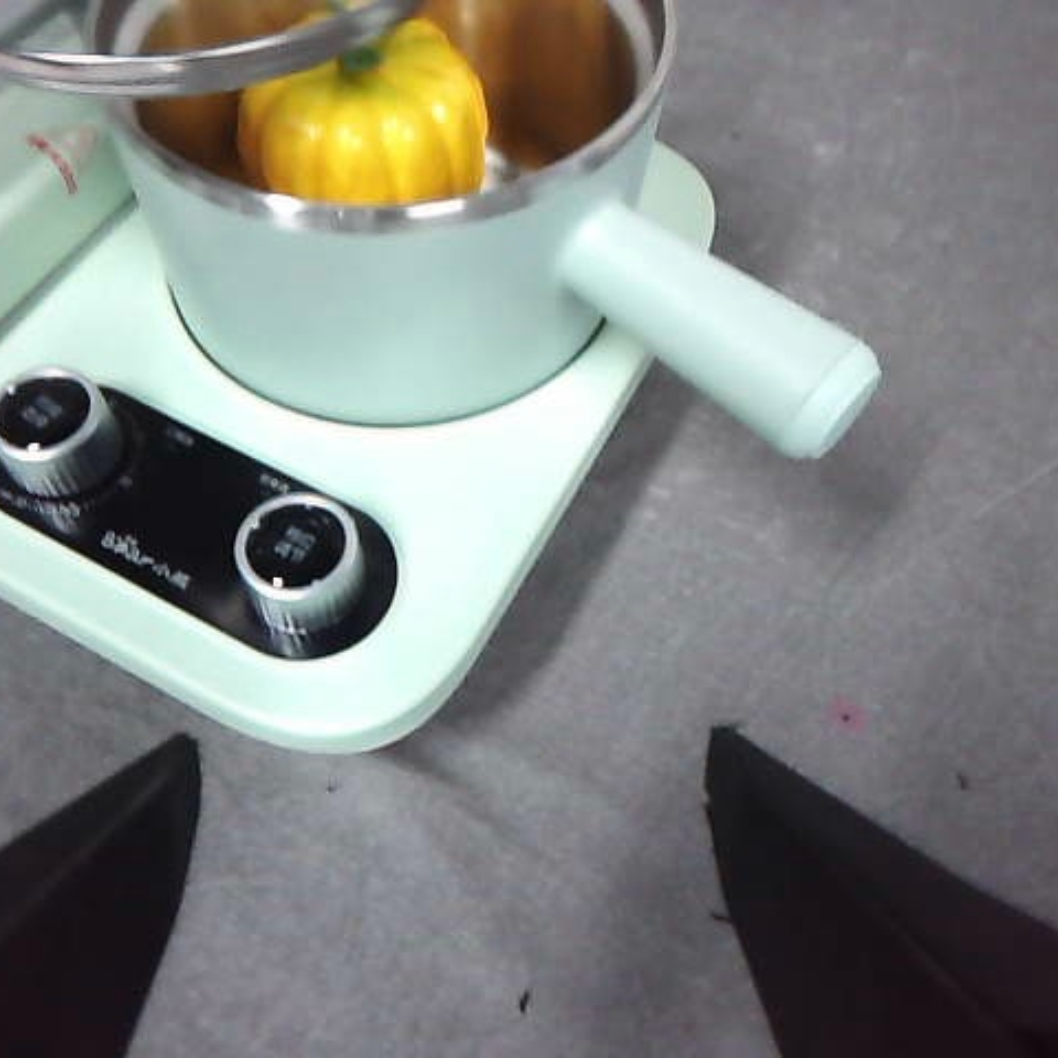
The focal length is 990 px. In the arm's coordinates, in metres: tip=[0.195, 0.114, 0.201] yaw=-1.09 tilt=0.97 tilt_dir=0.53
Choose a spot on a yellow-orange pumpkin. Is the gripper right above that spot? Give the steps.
Yellow-orange pumpkin: at (364, 115)
Spot straight below the gripper: (486, 1004)
Gap right in the image: about -0.032 m
Gap up in the image: about 0.228 m
Image right, in the arm's axes = (cos(yaw), sin(yaw)) = (cos(-1.09), sin(-1.09)) = (0.462, -0.887)
Image up, in the arm's axes = (-sin(yaw), cos(yaw)) = (0.887, 0.462)
Move = gap right * image right + gap up * image up = -0.032 * (0.462, -0.887) + 0.228 * (0.887, 0.462) = (0.187, 0.134) m
New position = tip + move = (0.195, 0.114) + (0.187, 0.134) = (0.382, 0.248) m
Distance to move = sqrt(0.187^2 + 0.134^2) = 0.230 m
Lined up (within 0.02 m)? 0.230 >= 0.02, so no
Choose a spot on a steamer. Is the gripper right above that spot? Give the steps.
Steamer: at (389, 245)
Spot straight below the gripper: (486, 1004)
Gap right in the image: about -0.019 m
Gap up in the image: about 0.145 m
Image right, in the arm's axes = (cos(yaw), sin(yaw)) = (cos(-1.09), sin(-1.09)) = (0.462, -0.887)
Image up, in the arm's axes = (-sin(yaw), cos(yaw)) = (0.887, 0.462)
Move = gap right * image right + gap up * image up = -0.019 * (0.462, -0.887) + 0.145 * (0.887, 0.462) = (0.120, 0.084) m
New position = tip + move = (0.195, 0.114) + (0.120, 0.084) = (0.315, 0.198) m
Distance to move = sqrt(0.120^2 + 0.084^2) = 0.146 m
Lined up (within 0.02 m)? 0.146 >= 0.02, so no
